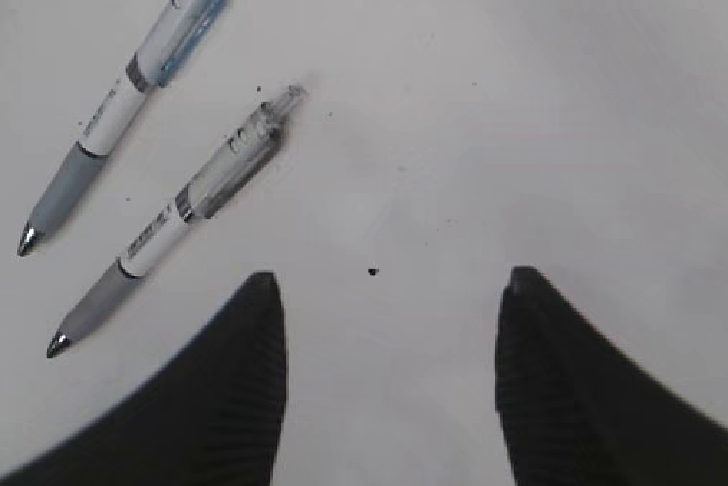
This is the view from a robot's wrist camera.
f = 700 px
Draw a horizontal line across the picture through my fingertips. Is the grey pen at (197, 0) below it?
No.
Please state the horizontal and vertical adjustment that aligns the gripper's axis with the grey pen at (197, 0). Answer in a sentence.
Translate 6.4 centimeters left and 1.5 centimeters up.
